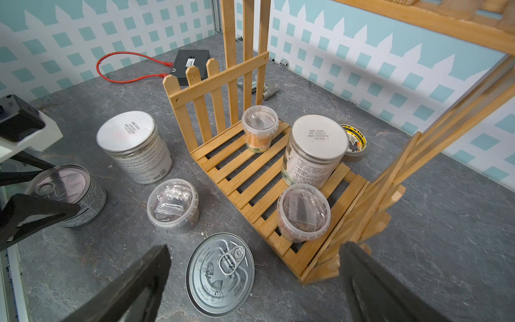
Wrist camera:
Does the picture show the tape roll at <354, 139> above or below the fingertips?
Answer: Above.
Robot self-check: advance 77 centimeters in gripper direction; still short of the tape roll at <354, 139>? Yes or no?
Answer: No.
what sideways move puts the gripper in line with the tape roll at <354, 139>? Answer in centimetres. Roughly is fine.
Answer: Right: 23 centimeters.
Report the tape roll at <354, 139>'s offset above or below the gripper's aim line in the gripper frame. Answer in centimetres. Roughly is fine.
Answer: Down: 7 centimeters.
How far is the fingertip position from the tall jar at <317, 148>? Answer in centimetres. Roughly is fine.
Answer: 20 centimeters.
